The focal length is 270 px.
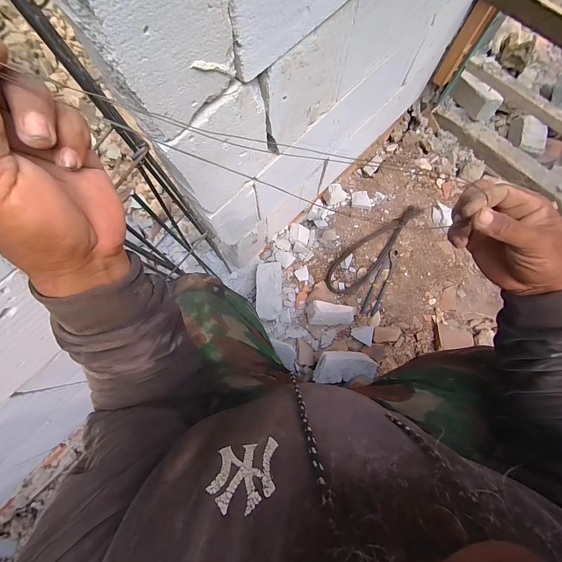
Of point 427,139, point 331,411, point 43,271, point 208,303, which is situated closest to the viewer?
point 43,271

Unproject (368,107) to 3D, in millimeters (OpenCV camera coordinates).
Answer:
(238, -474, 745)

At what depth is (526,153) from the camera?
107.3cm

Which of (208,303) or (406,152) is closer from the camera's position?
(208,303)

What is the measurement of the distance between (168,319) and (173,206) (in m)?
0.794

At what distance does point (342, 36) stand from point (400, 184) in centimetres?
68.8

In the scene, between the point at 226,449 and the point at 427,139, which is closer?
the point at 226,449

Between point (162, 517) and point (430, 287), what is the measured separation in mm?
950

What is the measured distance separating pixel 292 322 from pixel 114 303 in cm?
67.7

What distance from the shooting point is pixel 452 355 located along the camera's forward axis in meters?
0.491

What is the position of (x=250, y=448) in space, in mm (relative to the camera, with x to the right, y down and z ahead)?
(-27, 148, 241)

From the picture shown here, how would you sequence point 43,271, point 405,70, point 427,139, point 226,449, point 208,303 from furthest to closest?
point 427,139, point 405,70, point 208,303, point 226,449, point 43,271

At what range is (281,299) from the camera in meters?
0.848

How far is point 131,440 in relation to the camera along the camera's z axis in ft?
0.819

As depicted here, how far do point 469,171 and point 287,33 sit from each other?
0.985 metres

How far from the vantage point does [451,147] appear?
1083 millimetres

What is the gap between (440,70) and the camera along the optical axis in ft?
3.134

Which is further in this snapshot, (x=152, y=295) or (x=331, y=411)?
(x=331, y=411)

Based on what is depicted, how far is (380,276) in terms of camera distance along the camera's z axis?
0.911 metres

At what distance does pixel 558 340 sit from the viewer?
1.037 feet

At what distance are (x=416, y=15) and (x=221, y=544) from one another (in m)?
0.893

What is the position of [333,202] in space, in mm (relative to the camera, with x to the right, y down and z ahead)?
(197, -295, 1030)

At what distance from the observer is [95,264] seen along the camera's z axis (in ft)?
0.662
